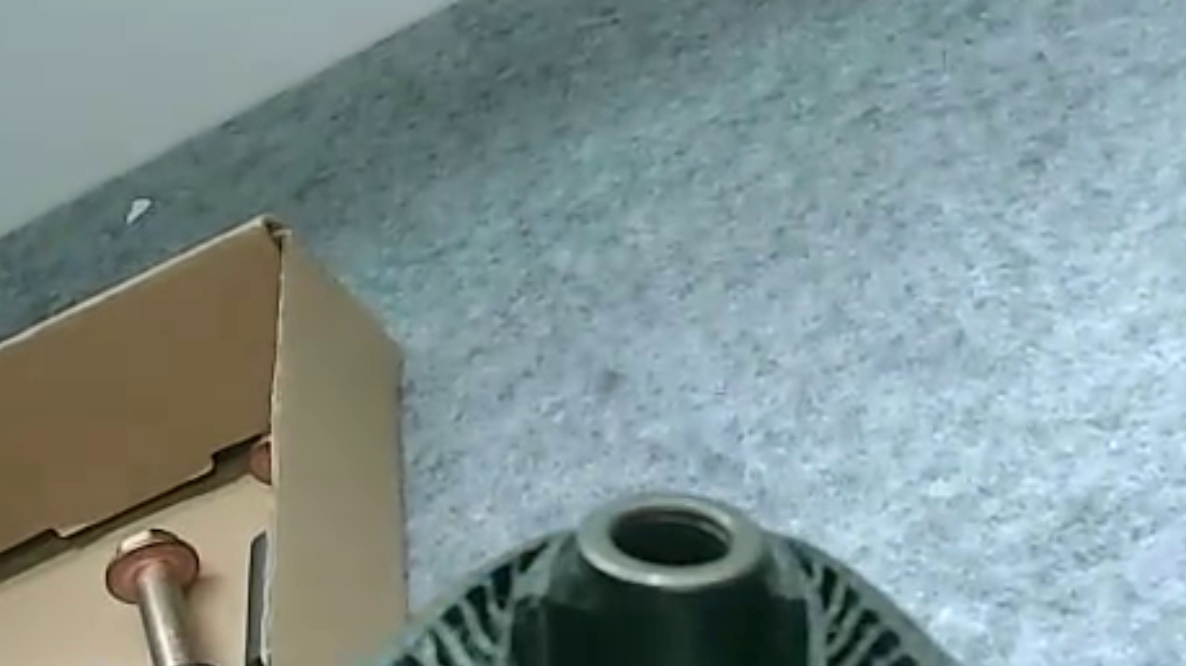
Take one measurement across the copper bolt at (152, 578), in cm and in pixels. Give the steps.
Real size: about 2.8 cm
Edge pixels: (147, 643), (157, 530)
Apparent size = sqrt((157 - 147)^2 + (643 - 530)^2) = 113 px
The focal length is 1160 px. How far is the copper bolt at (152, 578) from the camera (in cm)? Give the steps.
Distance = focal length * real size / apparent size = 1160 * 2.8 / 113 = 28.7 cm
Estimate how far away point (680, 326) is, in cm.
28.7
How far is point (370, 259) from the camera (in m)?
0.353
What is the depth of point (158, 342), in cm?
29.3
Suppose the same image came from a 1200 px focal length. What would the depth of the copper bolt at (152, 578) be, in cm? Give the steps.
Distance = focal length * real size / apparent size = 1200 * 2.8 / 113 = 29.7 cm
